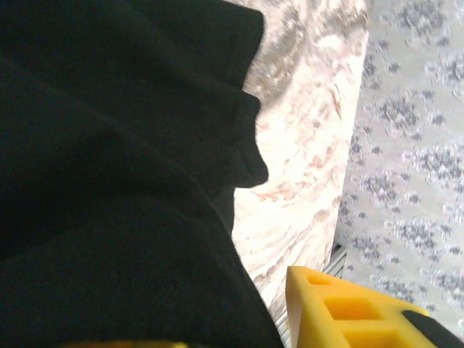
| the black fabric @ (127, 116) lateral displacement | 2 inches to the left |
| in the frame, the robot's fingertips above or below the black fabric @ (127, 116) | below |
